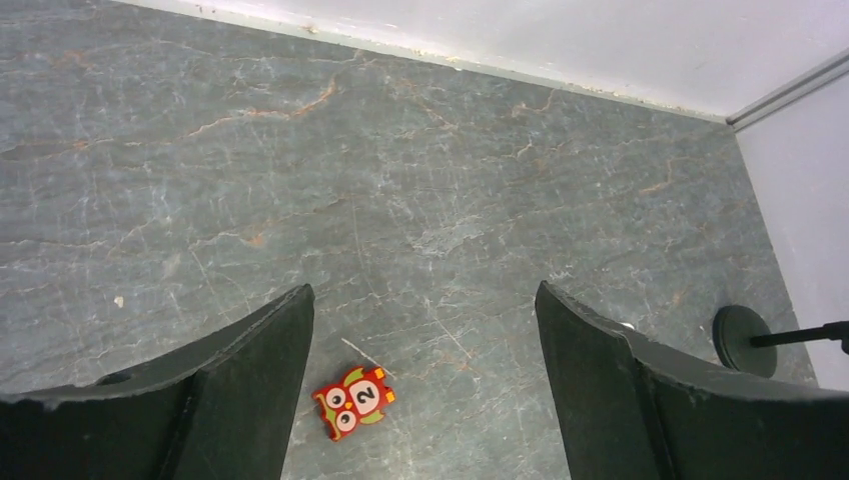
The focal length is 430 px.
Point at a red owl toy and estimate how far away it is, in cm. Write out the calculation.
Position in the image: (351, 400)
Edges: (323, 415), (385, 385)
Size in pixels = sqrt((385 - 323)**2 + (415 - 385)**2) = 69 px
Physical size ~ 6.3 cm
Distance = focal length * physical size / size in pixels = 430 * 6.3 / 69 = 39.3 cm
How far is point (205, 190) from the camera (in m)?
0.434
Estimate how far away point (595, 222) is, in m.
0.614
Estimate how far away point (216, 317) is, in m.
0.402
